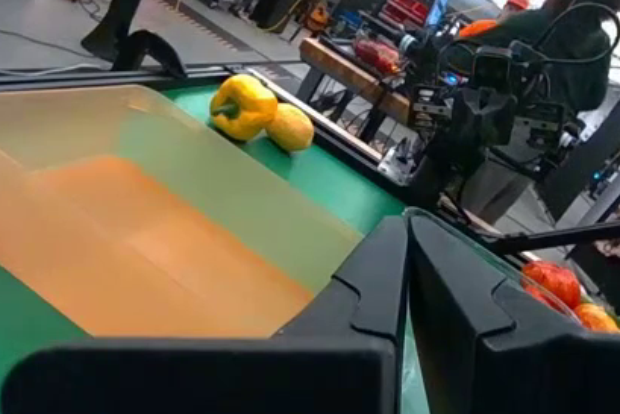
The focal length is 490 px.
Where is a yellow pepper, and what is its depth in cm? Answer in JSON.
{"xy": [243, 103], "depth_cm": 59.1}
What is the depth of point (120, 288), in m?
0.252
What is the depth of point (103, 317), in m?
0.263
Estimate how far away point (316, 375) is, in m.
0.035
